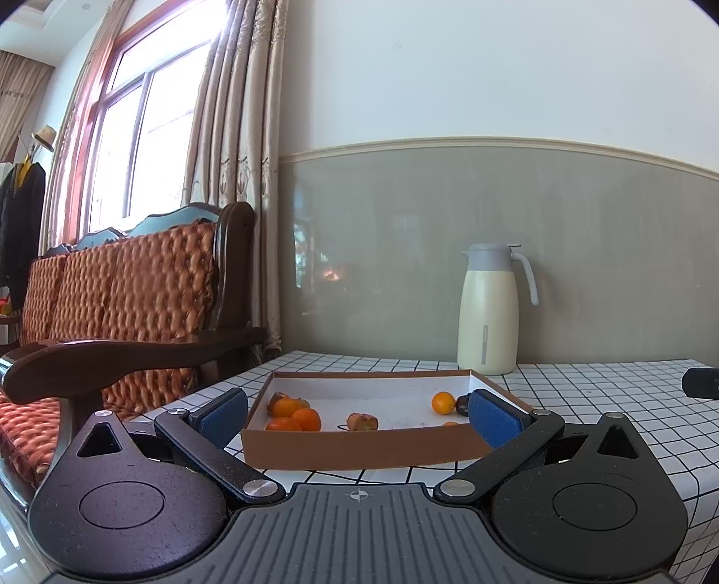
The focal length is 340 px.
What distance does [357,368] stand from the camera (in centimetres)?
73.3

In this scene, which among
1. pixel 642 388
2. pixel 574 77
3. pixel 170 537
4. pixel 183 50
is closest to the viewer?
pixel 170 537

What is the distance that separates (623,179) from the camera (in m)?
0.644

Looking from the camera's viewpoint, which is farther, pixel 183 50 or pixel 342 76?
pixel 183 50

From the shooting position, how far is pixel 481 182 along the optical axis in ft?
2.511

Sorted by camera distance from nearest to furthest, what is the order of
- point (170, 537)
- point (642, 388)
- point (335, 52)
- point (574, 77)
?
point (170, 537) < point (642, 388) < point (574, 77) < point (335, 52)

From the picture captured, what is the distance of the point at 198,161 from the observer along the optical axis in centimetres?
89.5

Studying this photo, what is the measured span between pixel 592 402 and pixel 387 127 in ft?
2.730

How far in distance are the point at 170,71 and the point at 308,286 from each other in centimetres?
142.9

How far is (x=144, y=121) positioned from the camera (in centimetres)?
124.0

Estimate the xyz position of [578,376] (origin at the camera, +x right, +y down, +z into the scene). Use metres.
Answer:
(0.468, 0.141, 0.603)

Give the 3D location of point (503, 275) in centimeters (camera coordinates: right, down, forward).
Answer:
(29.5, -7.2, 64.8)

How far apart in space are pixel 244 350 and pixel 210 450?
805 mm

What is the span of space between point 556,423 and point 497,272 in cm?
61.7

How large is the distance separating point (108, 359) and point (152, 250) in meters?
0.573

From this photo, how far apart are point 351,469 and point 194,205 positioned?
0.885m

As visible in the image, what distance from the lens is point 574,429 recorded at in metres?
0.083

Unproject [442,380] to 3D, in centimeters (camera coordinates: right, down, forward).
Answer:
(13.8, 11.6, 54.0)

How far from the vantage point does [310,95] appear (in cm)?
89.7

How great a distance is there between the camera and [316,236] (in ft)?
2.957

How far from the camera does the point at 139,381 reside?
0.766 meters

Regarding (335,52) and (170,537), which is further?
(335,52)

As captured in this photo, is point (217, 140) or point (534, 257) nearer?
point (534, 257)
